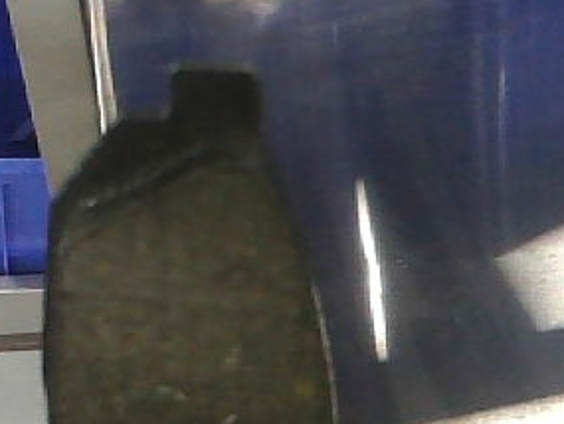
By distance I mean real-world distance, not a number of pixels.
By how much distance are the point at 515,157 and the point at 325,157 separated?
0.086m

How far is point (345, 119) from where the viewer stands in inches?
18.59

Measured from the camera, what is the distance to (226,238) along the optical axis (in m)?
0.109

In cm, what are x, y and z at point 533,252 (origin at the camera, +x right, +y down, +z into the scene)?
(10.4, 1.7, 41.7)

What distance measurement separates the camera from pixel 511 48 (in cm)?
51.3

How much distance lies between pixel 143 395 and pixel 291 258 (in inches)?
0.90

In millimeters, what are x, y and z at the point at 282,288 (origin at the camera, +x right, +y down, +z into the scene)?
(0, 9, 109)

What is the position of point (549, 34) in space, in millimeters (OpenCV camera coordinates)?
(137, -91, 522)

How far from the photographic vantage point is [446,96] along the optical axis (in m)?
0.486

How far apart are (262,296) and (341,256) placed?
0.996 ft

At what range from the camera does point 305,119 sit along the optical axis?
47.2 cm

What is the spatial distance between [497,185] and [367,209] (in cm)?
6.0

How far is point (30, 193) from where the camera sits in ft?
2.952

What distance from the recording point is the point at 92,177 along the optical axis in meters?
0.109

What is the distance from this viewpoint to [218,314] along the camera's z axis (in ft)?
0.357

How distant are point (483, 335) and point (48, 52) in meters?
0.416

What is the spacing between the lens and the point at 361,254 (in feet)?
1.352

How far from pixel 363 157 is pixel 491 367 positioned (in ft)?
0.401
